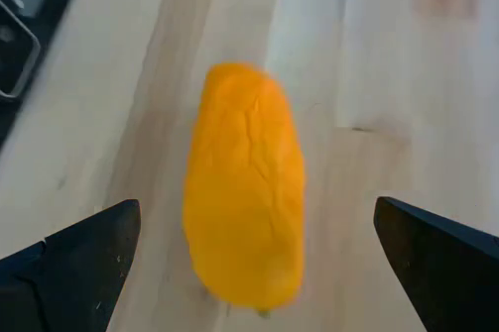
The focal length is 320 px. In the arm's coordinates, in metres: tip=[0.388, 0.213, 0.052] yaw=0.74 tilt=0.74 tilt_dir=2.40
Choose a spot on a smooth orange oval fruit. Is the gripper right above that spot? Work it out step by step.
Smooth orange oval fruit: at (245, 186)
Spot straight below the gripper: (266, 222)
Error right in the picture ~ -0.008 m
Error up in the picture ~ 0.013 m
Picture right, in the arm's axes = (cos(yaw), sin(yaw)) = (cos(0.74), sin(0.74)) = (0.738, 0.674)
Picture up, in the arm's axes = (-sin(yaw), cos(yaw)) = (-0.674, 0.738)
Move = error right * picture right + error up * picture up = -0.008 * (0.738, 0.674) + 0.013 * (-0.674, 0.738) = (-0.015, 0.004) m
New position = tip + move = (0.388, 0.213) + (-0.015, 0.004) = (0.373, 0.217) m
Distance to move = sqrt((-0.015)**2 + 0.004**2) = 0.016 m
Lined up (within 0.02 m)? 0.016 < 0.02, so yes
